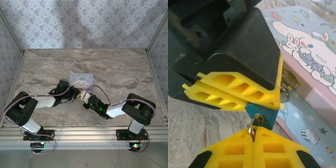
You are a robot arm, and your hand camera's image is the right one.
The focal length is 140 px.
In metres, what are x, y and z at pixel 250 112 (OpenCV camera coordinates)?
(-0.001, 0.018, 0.089)

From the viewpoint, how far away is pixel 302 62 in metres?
0.118

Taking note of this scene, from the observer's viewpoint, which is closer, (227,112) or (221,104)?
(221,104)

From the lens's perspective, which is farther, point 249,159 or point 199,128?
point 199,128

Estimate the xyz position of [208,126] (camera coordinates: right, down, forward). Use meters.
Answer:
(-0.044, 0.043, 0.140)

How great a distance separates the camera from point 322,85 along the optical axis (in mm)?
107

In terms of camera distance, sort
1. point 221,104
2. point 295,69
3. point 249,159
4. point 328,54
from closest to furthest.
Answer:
point 249,159, point 221,104, point 295,69, point 328,54

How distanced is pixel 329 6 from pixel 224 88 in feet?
1.691

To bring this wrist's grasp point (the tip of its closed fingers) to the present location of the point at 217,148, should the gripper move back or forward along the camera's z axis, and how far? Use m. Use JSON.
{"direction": "back", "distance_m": 0.027}

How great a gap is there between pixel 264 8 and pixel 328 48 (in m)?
0.247

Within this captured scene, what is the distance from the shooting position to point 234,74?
0.064 m

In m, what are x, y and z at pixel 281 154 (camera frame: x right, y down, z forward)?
(0.013, 0.032, 0.060)

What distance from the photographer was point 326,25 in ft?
0.587

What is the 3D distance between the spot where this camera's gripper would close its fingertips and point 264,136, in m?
0.017

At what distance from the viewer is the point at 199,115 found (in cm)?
14.4

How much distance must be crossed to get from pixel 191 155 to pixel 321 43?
171 millimetres

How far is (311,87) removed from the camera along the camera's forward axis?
104mm

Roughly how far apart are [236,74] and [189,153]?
100 millimetres

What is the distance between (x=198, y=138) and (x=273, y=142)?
8.8 cm

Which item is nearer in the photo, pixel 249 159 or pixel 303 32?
pixel 249 159

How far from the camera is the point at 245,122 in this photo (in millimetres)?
152

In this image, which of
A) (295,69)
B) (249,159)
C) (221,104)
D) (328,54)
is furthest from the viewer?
(328,54)

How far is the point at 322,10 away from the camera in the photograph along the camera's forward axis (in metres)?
0.429

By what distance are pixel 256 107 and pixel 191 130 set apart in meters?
0.085

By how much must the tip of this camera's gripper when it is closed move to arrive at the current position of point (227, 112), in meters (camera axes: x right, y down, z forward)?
(-0.028, -0.003, 0.060)

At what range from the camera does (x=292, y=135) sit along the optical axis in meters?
0.150

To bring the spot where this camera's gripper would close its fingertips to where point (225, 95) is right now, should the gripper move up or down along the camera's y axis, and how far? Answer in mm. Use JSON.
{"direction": "up", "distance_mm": 29}
